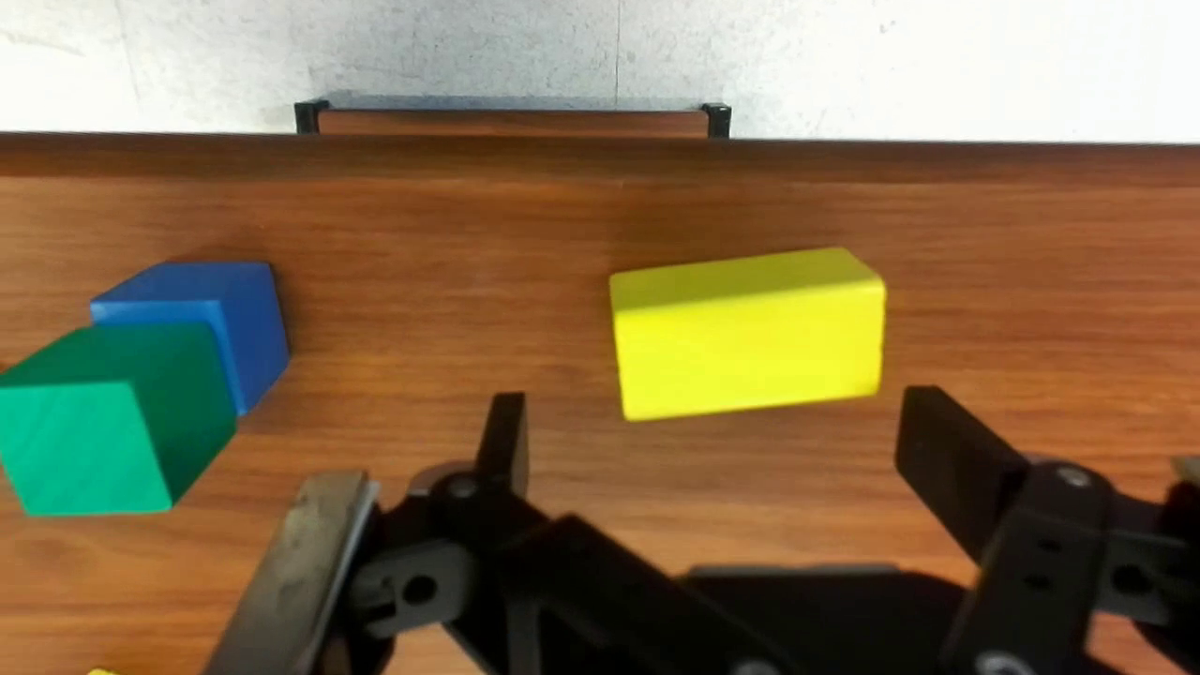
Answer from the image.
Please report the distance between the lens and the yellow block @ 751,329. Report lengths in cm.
Approximately 15.5 centimetres.
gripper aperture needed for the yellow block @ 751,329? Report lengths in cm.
Something like 3.7 centimetres.
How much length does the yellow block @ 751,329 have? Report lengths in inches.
It's about 2.4 inches long.
